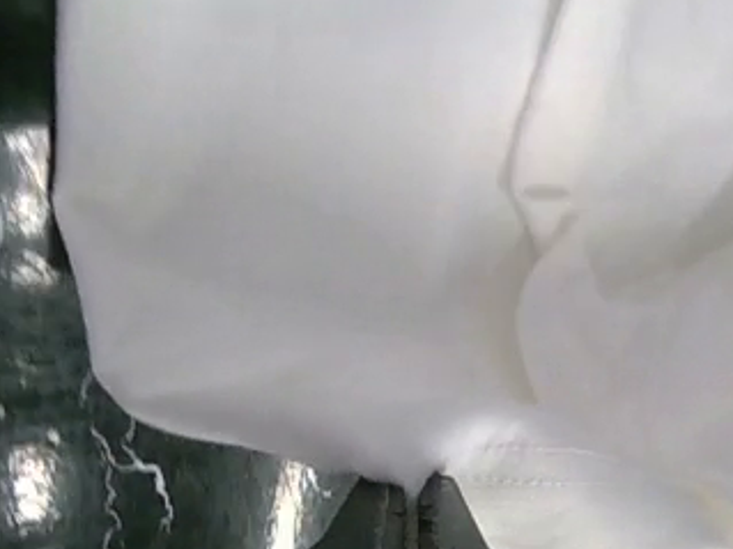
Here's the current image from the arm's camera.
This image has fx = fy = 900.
### Between point (37, 246) and point (194, 483), which is nearer the lens?
(A) point (37, 246)
(B) point (194, 483)
A

### Point (419, 187) closer than point (224, 1)?
(A) Yes
(B) No
B

### Camera distance of point (178, 485)?
(A) 9.6 inches
(B) 1.4 inches
(C) 5.0 inches
(D) 2.6 inches
A

### What is the depth value of point (118, 315)?
(A) 1.9 inches
(B) 4.9 inches
(C) 7.9 inches
(D) 3.0 inches
C

### Quick one: depth of point (557, 343)?
(A) 2.4 inches
(B) 9.0 inches
(C) 4.6 inches
(D) 17.6 inches
B

